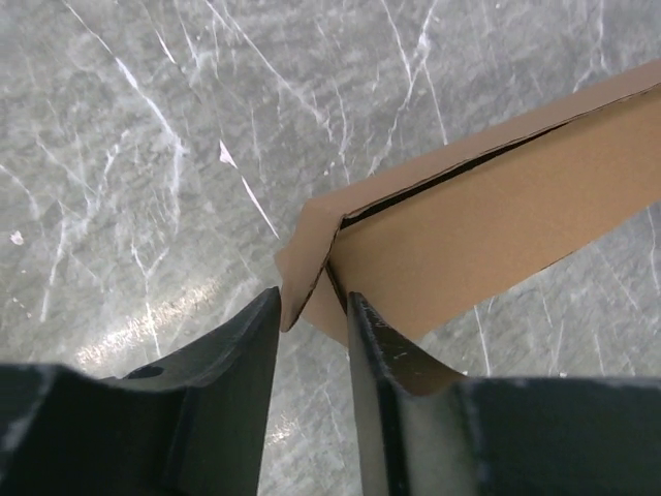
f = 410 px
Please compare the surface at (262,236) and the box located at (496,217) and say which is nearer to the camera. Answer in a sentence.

Looking at the surface at (262,236) and the box located at (496,217), what sits nearer the lens is the box located at (496,217).

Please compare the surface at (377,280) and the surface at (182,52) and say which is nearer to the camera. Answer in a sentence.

Looking at the surface at (377,280) and the surface at (182,52), what sits nearer the lens is the surface at (377,280).

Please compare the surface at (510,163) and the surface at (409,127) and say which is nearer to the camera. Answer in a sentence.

Looking at the surface at (510,163) and the surface at (409,127), what sits nearer the lens is the surface at (510,163).

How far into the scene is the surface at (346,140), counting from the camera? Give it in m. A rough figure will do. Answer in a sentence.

The scene depth at the surface at (346,140) is 0.38 metres.

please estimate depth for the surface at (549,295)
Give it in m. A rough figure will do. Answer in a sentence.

The distance between the camera and the surface at (549,295) comes out to 0.40 metres.

